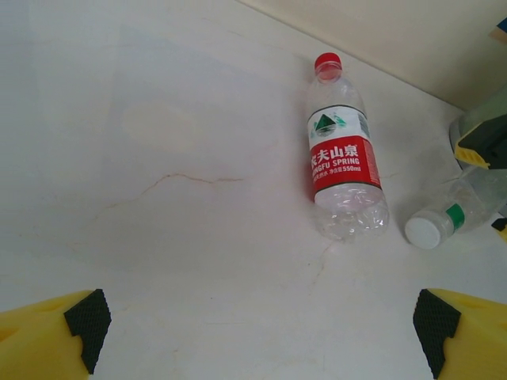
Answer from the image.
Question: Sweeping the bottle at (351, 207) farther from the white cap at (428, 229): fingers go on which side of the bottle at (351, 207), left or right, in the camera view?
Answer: right

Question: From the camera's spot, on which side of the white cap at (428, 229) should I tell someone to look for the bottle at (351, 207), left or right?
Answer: left

